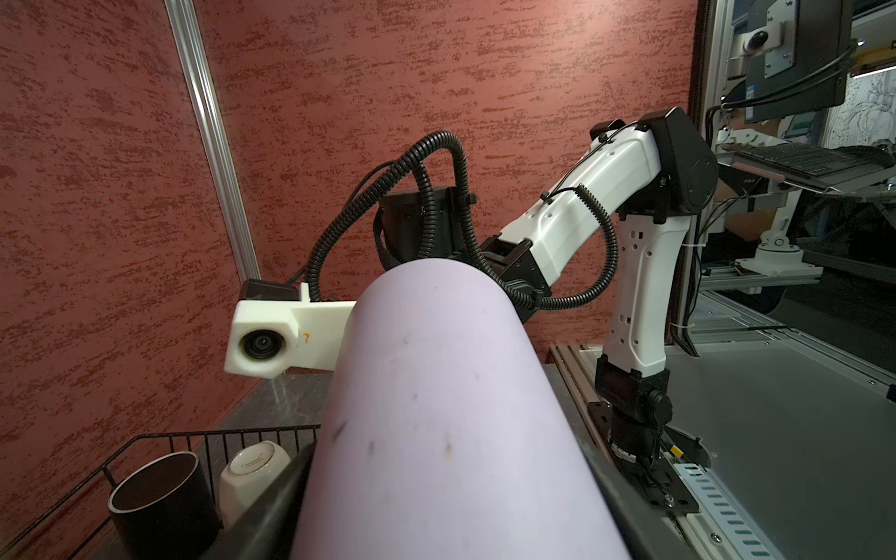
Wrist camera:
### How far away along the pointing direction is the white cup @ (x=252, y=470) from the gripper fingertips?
163 mm

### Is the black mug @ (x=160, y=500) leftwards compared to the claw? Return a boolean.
True

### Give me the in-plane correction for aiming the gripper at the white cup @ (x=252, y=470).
Left 209 mm, then down 246 mm

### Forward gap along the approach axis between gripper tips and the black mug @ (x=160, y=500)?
144 mm

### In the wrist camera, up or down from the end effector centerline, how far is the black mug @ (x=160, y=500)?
Down 263 mm

